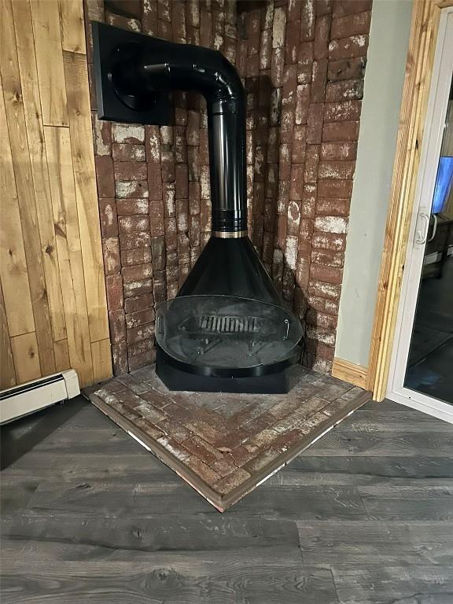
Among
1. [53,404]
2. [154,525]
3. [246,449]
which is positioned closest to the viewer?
[154,525]

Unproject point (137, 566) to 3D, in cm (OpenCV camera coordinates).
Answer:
(-28, 84, 133)

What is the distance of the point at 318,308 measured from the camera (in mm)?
2447

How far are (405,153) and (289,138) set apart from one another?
703 mm

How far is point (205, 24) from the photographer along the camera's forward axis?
235 centimetres

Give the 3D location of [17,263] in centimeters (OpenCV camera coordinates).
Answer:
(-97, -18, 194)

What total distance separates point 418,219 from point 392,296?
15.6 inches

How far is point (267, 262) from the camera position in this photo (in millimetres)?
2695

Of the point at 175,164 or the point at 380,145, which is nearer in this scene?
the point at 380,145

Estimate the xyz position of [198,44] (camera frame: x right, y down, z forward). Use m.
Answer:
(-0.16, -1.45, 2.36)

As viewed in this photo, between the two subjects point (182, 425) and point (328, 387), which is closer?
point (182, 425)

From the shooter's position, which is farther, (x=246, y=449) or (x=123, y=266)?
(x=123, y=266)

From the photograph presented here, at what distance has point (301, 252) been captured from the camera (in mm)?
2449

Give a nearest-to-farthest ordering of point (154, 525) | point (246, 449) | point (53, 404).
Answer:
point (154, 525)
point (246, 449)
point (53, 404)

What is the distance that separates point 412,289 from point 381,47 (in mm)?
1153

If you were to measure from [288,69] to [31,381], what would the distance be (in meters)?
2.14

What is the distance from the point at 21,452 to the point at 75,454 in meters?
0.24

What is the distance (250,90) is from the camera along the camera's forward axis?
2.52 meters

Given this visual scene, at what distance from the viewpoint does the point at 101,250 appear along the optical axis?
2209 mm

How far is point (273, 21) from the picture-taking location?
2.34 m

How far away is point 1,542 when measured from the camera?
1.41 m

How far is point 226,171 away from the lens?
83.3 inches

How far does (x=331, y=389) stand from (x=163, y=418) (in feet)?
3.03
